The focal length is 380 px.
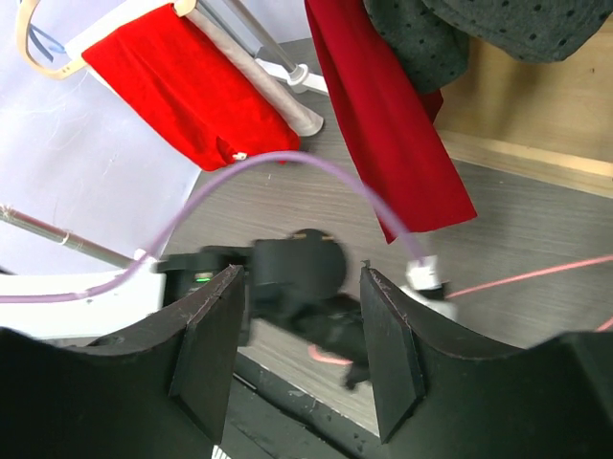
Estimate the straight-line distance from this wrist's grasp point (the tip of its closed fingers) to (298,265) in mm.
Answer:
115

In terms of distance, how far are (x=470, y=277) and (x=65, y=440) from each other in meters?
0.50

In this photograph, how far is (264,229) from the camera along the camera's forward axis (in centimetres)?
72.8

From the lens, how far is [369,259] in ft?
1.89

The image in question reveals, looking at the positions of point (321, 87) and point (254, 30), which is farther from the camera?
point (321, 87)

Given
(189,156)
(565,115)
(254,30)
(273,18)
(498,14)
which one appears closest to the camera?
(498,14)

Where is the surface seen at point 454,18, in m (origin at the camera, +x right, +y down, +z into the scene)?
(0.101, -0.145, 0.256)

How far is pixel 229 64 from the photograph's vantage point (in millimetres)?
558

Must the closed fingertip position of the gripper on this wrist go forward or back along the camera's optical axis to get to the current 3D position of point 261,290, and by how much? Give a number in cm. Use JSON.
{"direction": "forward", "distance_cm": 11.5}

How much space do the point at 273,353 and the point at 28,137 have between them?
616 mm

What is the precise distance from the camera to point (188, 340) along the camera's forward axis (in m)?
0.08

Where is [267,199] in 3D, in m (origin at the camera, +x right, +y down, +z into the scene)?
(-0.081, -0.060, 0.756)

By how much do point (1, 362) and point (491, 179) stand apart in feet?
1.85

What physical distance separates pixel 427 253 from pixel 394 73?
0.947 feet

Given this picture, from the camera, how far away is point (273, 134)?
0.65m

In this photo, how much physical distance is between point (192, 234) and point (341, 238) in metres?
0.40

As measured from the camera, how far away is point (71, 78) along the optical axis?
0.74m

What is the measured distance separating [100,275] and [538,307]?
46.1 centimetres

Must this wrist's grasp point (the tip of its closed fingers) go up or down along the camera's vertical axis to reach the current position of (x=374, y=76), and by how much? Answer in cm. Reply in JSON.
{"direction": "up", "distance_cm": 14.4}

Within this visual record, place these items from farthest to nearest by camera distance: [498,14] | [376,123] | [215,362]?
[376,123], [498,14], [215,362]

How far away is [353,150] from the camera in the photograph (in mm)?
359

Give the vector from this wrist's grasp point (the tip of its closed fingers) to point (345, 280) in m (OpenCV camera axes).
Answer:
(0.030, 0.019, 0.123)

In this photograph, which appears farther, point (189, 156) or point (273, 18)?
point (273, 18)

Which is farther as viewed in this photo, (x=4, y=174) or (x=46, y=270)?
(x=46, y=270)

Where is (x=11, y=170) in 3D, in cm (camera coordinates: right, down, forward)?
(-55.8, -11.0, 69.7)

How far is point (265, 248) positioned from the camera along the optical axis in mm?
265

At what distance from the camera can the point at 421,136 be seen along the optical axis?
34.1 centimetres
